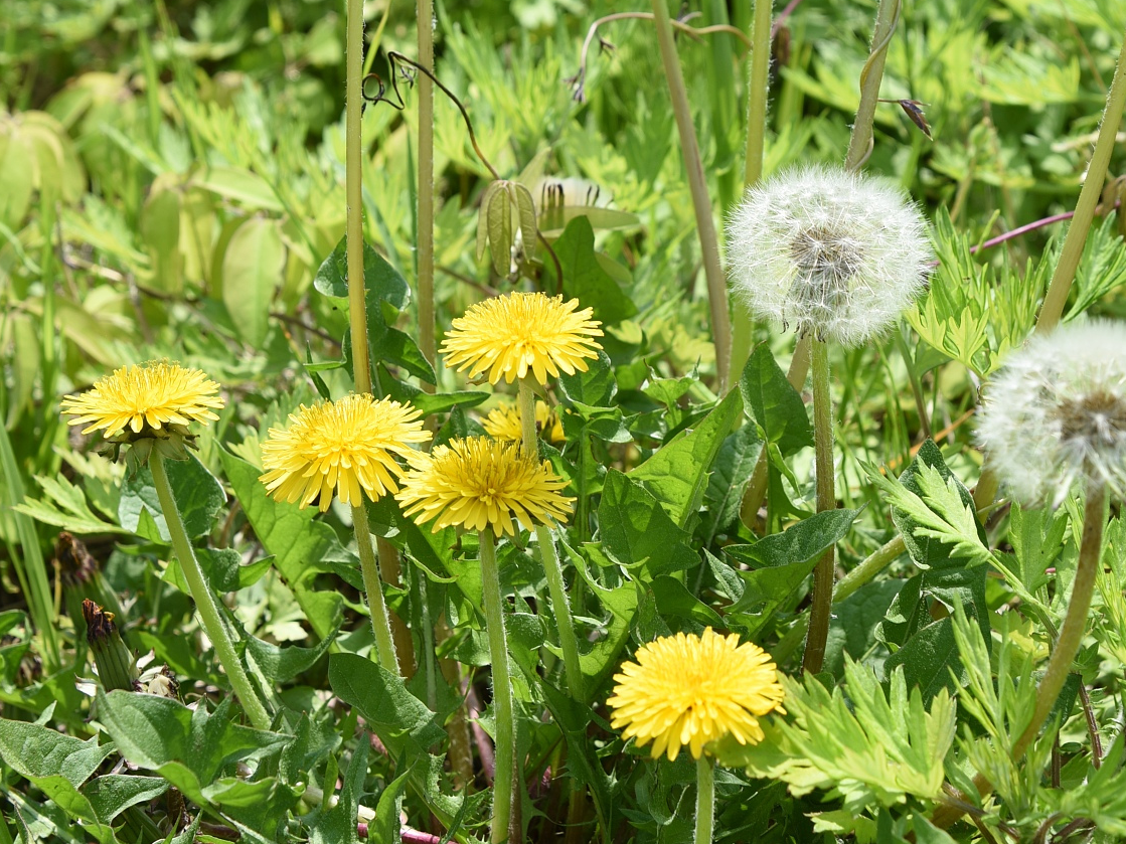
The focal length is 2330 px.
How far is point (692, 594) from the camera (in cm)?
56.0
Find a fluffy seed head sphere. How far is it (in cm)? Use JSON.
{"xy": [1096, 413], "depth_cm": 46.1}
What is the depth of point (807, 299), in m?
0.517
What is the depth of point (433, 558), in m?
0.561
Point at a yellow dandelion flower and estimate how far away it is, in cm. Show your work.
Position in the image: (695, 692)
Endpoints: (609, 706), (778, 679)
Size in pixels = sqrt((778 - 609)**2 + (706 - 679)**2) = 171 px
True size ~ 3.5 cm
Depth = focal length * true size / size in pixels = 2330 * 3.5 / 171 = 47.7 cm
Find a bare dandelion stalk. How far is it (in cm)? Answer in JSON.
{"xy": [355, 2], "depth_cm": 53.2}
